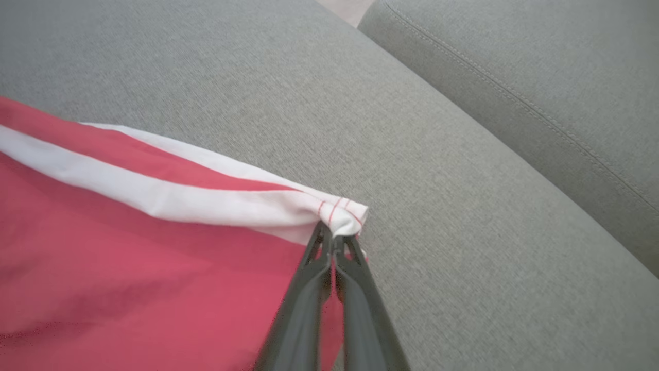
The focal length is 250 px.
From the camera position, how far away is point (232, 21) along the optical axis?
0.258 m

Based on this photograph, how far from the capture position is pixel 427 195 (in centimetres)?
19.4

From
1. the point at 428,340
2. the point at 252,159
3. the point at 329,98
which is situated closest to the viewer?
the point at 428,340

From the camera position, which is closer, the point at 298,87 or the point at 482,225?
the point at 482,225

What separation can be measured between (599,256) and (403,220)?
16.0 cm

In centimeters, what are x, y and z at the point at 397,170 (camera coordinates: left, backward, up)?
(-5.2, -19.9, 2.8)

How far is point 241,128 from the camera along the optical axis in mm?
193

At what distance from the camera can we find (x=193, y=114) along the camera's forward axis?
0.631 feet

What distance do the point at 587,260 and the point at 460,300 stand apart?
0.401 ft

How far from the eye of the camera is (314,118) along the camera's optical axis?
0.210 meters

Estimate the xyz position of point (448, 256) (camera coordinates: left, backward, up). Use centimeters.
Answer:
(-8.1, -17.4, -3.4)

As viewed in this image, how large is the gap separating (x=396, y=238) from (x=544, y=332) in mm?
114

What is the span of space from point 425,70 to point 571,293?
290mm

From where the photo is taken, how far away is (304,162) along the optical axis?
0.188 m

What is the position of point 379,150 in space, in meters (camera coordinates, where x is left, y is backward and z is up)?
(-0.040, -0.205, 0.045)

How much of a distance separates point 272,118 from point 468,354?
21.0 cm

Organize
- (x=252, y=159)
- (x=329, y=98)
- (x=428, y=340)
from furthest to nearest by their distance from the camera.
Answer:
1. (x=329, y=98)
2. (x=252, y=159)
3. (x=428, y=340)

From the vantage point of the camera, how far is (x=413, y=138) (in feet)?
0.693

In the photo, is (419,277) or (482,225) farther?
(482,225)

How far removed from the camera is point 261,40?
0.248 m

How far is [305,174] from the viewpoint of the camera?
18.3 centimetres

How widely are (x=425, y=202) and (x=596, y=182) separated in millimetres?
237
